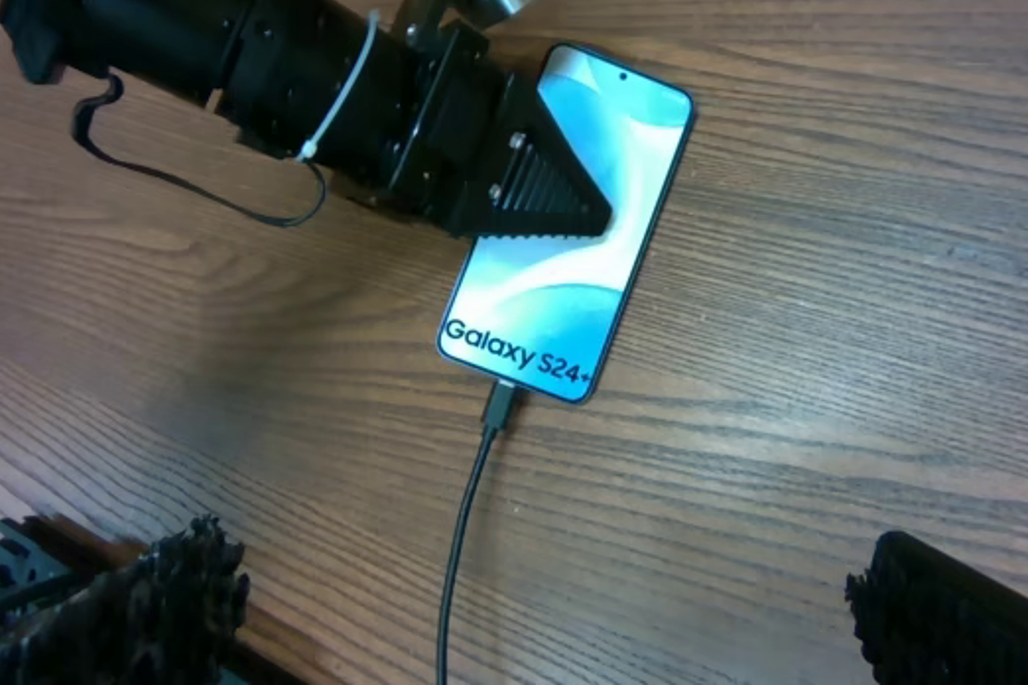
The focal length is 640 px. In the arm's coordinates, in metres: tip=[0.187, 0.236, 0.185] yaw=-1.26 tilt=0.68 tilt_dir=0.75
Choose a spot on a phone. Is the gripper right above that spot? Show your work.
Phone: at (542, 288)
Going straight down, the gripper lands at: (710, 485)
Gap right in the image: about -0.075 m
Gap up in the image: about 0.090 m
Image right, in the arm's axes = (cos(yaw), sin(yaw)) = (cos(-1.26), sin(-1.26)) = (0.306, -0.952)
Image up, in the arm's axes = (-sin(yaw), cos(yaw)) = (0.952, 0.306)
Move = gap right * image right + gap up * image up = -0.075 * (0.306, -0.952) + 0.090 * (0.952, 0.306) = (0.063, 0.099) m
Goal = tip + move = (0.187, 0.236) + (0.063, 0.099) = (0.250, 0.335) m
Distance to move = sqrt(0.063^2 + 0.099^2) = 0.117 m
Lined up (within 0.02 m)? 0.117 >= 0.02, so no
